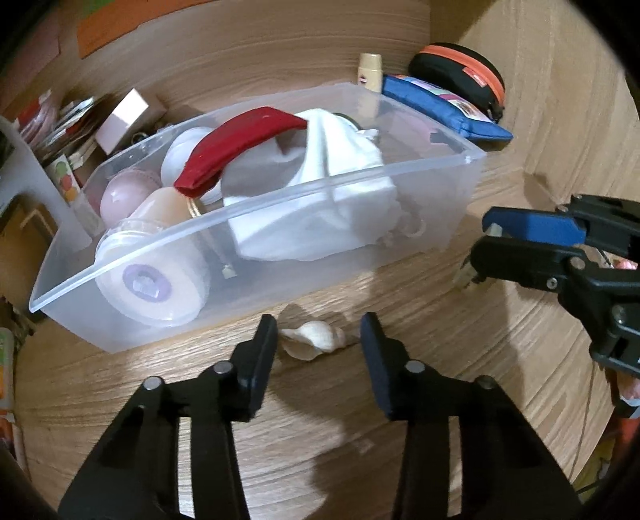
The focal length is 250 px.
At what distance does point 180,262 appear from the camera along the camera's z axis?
8.6 cm

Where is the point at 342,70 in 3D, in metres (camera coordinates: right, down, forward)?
(0.033, -0.277, 0.283)

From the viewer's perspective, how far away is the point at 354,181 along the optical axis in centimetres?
8.7

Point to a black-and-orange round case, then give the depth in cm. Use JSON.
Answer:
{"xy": [460, 68], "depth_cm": 20.1}

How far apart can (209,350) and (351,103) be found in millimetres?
228

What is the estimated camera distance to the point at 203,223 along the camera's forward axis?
7.7 cm

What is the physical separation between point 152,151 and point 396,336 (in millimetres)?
238

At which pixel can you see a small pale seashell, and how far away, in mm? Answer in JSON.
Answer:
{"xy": [314, 339], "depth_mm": 111}

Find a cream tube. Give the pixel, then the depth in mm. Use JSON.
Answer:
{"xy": [370, 72], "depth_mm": 259}

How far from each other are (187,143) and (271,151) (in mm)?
95

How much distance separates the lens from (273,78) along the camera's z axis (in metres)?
0.262

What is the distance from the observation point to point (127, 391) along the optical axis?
101 mm

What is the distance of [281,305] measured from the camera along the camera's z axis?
0.139 meters

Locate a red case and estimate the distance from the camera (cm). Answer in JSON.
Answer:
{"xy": [240, 144], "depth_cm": 9.2}

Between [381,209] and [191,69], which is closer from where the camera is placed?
[381,209]

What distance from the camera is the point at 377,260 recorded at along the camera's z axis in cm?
14.4

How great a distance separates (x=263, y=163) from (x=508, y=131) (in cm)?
34.4

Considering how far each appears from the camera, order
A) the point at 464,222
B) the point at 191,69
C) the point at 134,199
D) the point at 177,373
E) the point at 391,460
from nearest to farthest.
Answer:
1. the point at 391,460
2. the point at 177,373
3. the point at 134,199
4. the point at 464,222
5. the point at 191,69

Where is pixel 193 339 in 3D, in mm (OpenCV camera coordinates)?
(-75, 48, 126)

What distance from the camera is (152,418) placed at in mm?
47

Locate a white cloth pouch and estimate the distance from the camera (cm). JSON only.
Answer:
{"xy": [320, 192], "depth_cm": 8.6}

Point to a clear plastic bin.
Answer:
[460,160]

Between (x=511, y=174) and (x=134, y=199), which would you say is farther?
(x=511, y=174)
